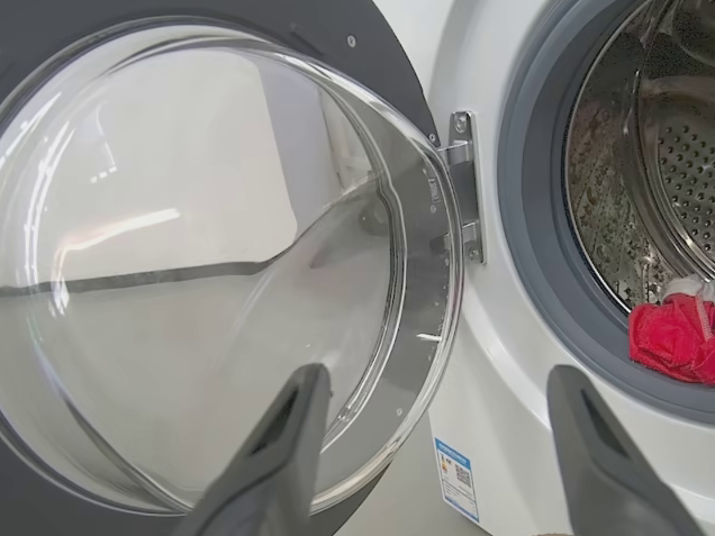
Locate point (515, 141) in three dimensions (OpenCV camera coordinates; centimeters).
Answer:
(12.7, -10.2, 43.4)

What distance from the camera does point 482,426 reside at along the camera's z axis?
56.5cm

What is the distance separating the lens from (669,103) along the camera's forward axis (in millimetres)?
621

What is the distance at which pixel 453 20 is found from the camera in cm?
42.8

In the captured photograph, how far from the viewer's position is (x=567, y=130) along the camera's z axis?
0.464 meters

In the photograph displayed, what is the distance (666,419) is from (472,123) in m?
0.285

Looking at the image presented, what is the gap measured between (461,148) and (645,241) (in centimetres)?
32.9

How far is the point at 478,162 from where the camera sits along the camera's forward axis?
46.8 centimetres

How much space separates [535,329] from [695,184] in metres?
0.334

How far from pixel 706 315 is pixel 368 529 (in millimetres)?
497

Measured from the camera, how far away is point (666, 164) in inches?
25.65

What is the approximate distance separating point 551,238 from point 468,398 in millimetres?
197

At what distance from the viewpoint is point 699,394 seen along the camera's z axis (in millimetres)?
366

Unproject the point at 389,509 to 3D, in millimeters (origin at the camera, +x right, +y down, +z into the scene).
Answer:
(43, 327, 727)

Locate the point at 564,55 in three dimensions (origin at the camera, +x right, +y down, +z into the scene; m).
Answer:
(0.147, -0.151, 0.380)

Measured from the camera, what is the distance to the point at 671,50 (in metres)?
0.591

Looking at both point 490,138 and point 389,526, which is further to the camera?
point 389,526

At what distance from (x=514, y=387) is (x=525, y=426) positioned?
0.041 metres

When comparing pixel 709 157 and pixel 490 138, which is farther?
pixel 709 157

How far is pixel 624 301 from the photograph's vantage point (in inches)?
19.43
